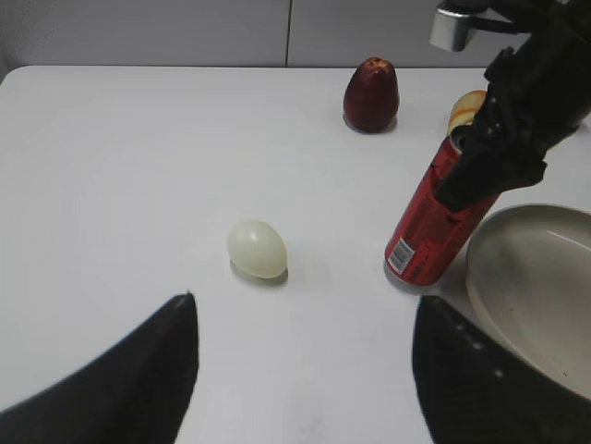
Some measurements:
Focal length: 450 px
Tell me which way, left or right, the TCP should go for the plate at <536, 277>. right
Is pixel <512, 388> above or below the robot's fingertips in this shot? below
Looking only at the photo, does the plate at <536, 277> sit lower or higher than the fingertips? higher
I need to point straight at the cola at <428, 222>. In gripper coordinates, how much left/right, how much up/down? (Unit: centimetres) right by 10 cm / down by 6 cm
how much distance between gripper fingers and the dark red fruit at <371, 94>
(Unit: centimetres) roughly 44 cm
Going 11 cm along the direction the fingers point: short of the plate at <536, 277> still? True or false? true
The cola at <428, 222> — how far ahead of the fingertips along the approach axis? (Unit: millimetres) roughly 213 mm
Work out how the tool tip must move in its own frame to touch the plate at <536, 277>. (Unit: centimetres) right by 21 cm / down by 13 cm / forward by 25 cm
